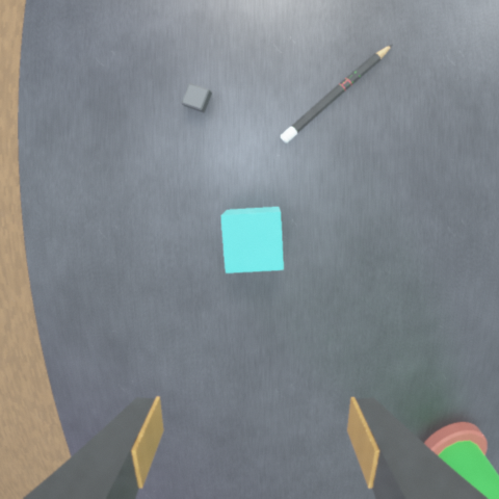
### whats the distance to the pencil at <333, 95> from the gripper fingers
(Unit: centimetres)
29.1

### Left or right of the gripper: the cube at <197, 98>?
left

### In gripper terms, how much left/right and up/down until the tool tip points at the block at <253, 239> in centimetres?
0.2 left, 2.6 up

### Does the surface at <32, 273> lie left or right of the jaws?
left

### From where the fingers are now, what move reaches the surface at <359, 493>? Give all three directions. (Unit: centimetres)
12.8 right, 29.9 down, 27.3 forward

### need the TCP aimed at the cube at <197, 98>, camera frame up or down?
up

